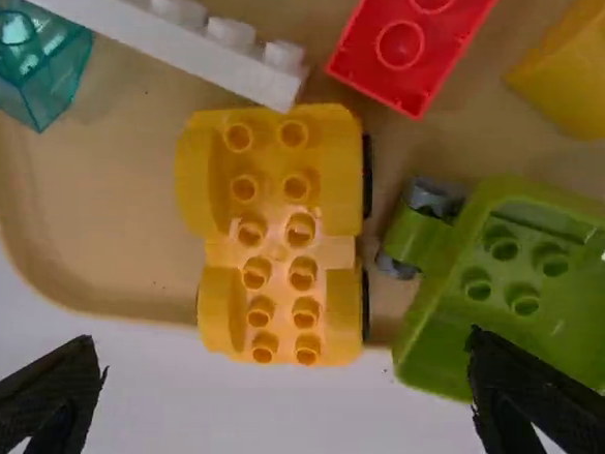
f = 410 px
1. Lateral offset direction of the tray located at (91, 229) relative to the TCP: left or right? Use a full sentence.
To bring the tool in line with the tray, nudge it left.
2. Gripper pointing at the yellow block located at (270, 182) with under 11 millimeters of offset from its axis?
No.
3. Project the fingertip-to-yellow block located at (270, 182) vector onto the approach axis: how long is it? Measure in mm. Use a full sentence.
Measured along the approach axis, the fingertips are short of the yellow block located at (270, 182) by 46 millimeters.
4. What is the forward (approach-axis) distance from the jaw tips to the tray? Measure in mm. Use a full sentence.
Counting only the direction the gripper points, the tray is ahead of the jaw tips by 78 millimeters.
